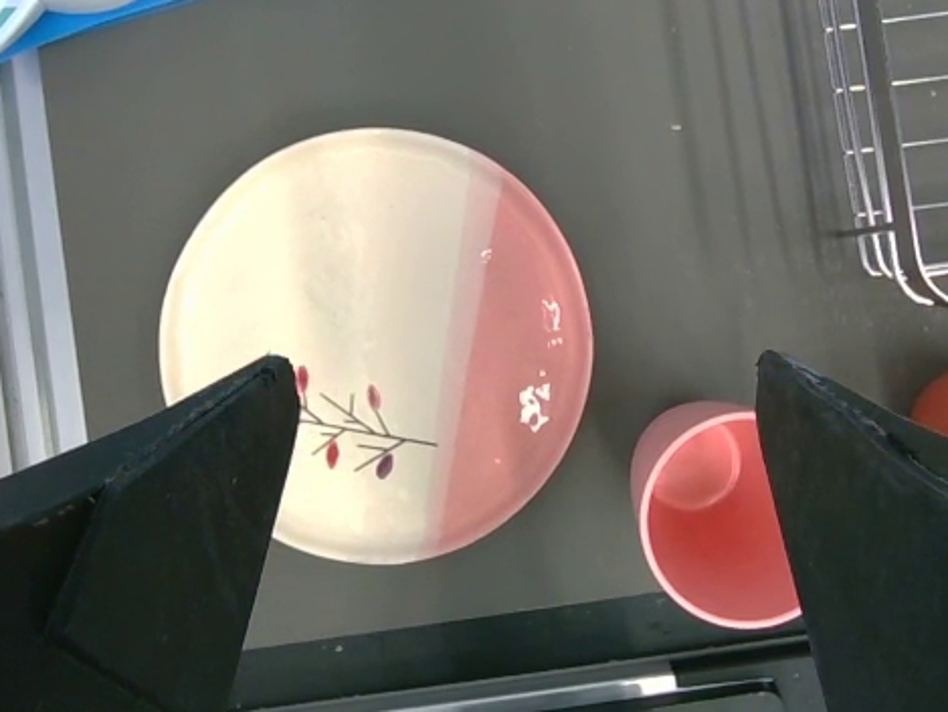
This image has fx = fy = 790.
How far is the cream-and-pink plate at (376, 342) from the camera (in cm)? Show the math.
True size ~ 20.9 cm
Edge pixels: (250, 171), (518, 510)
Size in pixels = sqrt((518 - 250)**2 + (510 - 171)**2) = 432 px
Distance from the camera = focal length * true size / size in pixels = 790 * 20.9 / 432 = 38.2 cm
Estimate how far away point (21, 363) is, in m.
0.403
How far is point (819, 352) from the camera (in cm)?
38.9
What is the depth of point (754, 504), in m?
0.355
